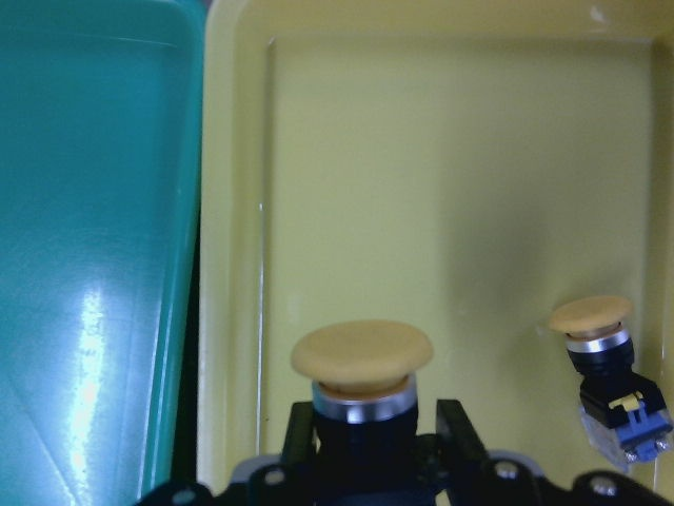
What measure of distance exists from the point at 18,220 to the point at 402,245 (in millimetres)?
205

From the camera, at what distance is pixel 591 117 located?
0.26 meters

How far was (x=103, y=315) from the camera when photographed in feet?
0.86

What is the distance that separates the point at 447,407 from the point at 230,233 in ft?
0.44

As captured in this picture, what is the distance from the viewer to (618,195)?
25.8cm

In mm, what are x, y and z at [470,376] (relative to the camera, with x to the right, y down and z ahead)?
(70, 66, 262)

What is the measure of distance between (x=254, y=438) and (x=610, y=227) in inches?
8.56

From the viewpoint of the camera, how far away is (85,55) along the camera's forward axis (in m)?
0.26

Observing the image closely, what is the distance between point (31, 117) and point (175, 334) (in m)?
0.14

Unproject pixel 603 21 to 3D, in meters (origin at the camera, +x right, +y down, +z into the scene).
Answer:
(0.136, -0.119, 0.251)

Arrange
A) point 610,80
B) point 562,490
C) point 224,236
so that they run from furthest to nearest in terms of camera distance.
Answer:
point 610,80 > point 224,236 > point 562,490

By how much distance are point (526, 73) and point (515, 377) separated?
16.1cm

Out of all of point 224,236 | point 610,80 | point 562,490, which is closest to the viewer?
point 562,490

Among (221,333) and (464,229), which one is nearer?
(221,333)

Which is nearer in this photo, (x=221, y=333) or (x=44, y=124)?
(x=221, y=333)

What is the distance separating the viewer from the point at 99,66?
0.26 m

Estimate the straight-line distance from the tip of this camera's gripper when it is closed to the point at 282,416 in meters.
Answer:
0.11

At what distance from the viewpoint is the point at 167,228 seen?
257mm

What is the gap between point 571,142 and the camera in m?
0.26

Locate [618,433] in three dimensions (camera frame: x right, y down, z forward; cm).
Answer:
(13.1, 8.5, 22.9)

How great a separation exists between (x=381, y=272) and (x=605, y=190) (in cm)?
12.5

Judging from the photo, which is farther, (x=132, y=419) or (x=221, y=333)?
(x=132, y=419)

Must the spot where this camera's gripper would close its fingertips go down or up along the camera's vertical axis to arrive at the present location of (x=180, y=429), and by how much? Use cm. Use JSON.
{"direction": "down", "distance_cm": 3.2}

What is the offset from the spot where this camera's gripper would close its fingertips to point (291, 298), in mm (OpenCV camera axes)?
(-37, -33, 100)

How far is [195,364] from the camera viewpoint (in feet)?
0.82

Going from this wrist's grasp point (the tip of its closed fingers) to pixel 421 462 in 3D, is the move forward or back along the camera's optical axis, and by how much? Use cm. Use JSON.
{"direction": "back", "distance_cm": 2.5}

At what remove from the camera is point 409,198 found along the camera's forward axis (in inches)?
10.19
